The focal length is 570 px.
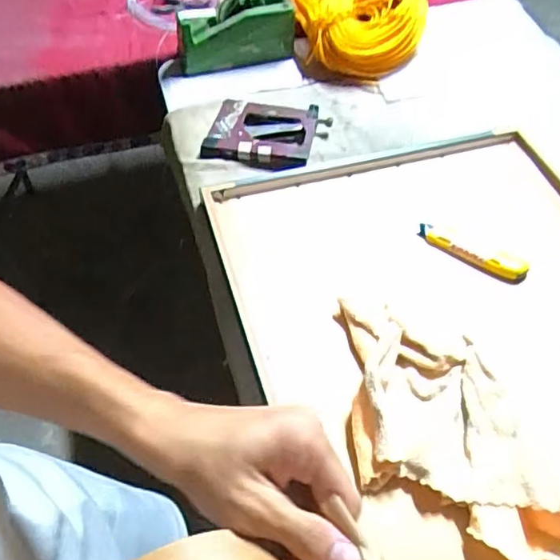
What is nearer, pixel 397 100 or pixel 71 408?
pixel 71 408

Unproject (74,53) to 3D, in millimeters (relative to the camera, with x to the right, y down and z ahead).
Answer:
(-360, -396, 984)

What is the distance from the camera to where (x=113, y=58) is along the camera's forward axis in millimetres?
1008

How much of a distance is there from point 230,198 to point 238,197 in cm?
1.2

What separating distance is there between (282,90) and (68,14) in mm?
426

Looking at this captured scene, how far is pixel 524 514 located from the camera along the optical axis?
21.00 inches

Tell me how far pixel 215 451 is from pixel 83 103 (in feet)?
2.94

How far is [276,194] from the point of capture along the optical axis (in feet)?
2.65

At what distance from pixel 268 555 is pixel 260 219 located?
59.9 cm

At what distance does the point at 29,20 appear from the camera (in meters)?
1.04

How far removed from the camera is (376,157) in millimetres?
853

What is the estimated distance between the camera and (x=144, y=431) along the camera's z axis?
0.27 meters

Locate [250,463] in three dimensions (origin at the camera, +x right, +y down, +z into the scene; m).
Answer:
(-0.014, 0.084, 0.259)

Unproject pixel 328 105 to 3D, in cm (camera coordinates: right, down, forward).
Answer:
(7.6, -28.0, 93.2)

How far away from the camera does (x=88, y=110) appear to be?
1.01 meters

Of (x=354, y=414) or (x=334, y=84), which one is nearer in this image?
(x=354, y=414)

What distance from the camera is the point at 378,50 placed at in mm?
944

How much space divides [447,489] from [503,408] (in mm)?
98

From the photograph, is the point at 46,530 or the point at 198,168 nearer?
the point at 46,530

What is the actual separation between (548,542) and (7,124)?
3.353ft

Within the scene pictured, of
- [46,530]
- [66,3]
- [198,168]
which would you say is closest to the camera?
[46,530]

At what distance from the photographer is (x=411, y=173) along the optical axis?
2.755 feet

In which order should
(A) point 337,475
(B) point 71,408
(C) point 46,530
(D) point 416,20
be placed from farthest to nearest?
(D) point 416,20, (C) point 46,530, (B) point 71,408, (A) point 337,475
